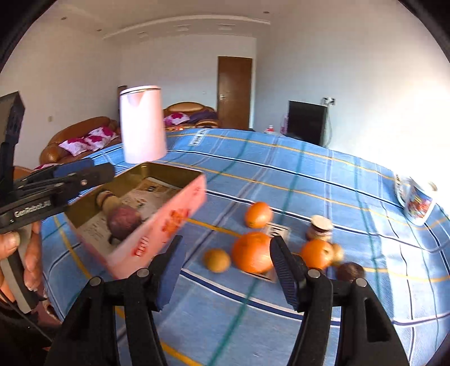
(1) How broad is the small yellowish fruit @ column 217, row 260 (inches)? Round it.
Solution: 1 inch
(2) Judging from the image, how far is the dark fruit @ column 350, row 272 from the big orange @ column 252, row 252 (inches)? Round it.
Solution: 4 inches
